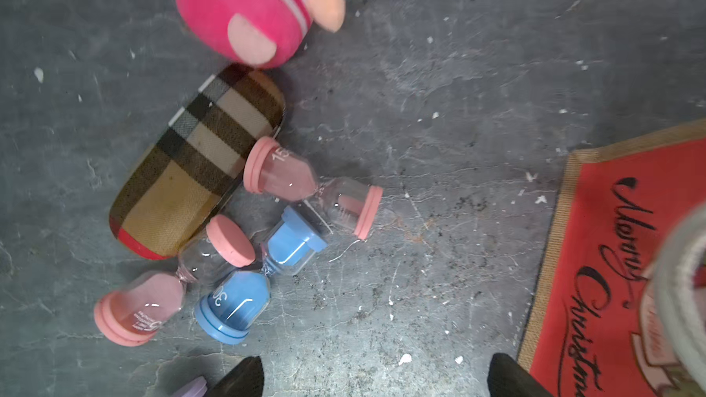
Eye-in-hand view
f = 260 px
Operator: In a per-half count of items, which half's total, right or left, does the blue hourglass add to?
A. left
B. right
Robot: A. left
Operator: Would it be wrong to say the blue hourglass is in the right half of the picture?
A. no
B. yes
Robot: B. yes
